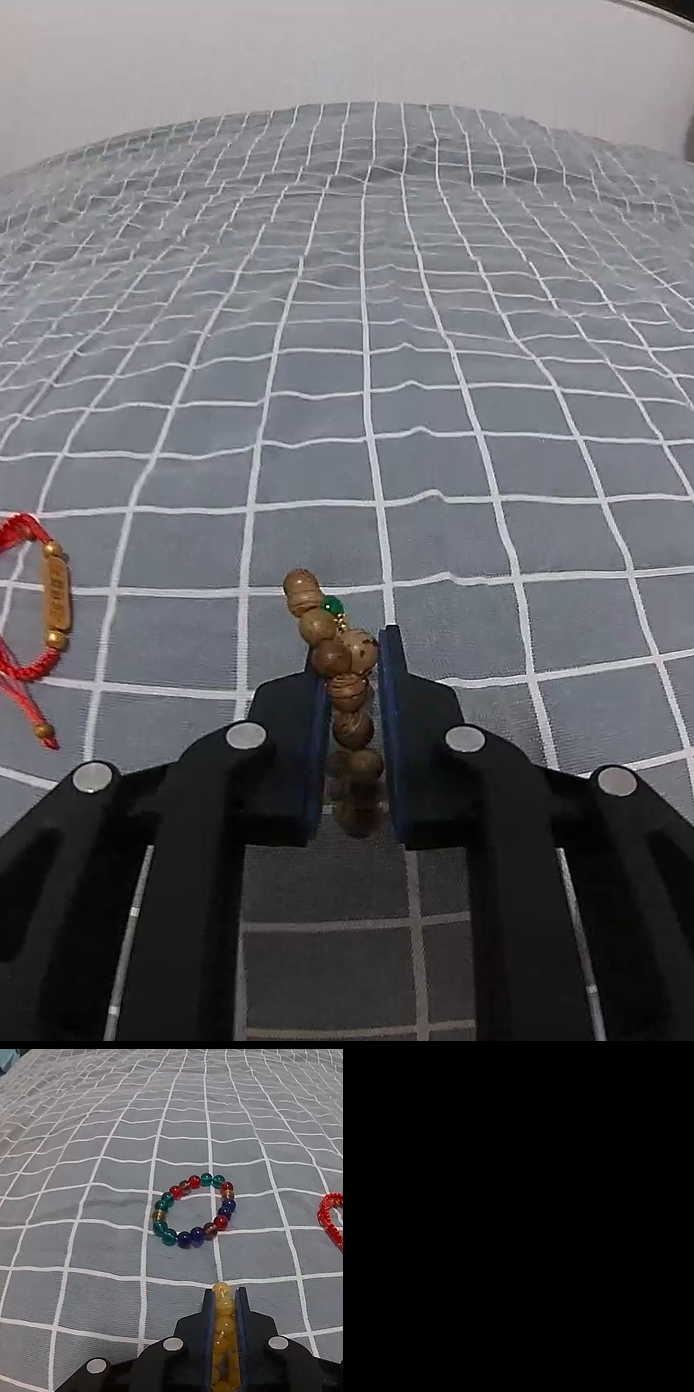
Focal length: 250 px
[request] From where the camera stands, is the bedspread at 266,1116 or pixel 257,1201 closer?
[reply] Should be pixel 257,1201.
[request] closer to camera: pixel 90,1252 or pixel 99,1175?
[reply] That's pixel 90,1252.
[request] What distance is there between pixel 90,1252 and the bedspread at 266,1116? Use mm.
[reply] About 255 mm.
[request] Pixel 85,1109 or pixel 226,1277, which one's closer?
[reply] That's pixel 226,1277.
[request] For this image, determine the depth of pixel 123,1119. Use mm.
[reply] The depth is 263 mm.
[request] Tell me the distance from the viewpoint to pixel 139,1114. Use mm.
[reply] That's 270 mm.
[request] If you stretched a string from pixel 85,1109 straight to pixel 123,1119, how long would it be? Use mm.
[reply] Roughly 89 mm in a straight line.
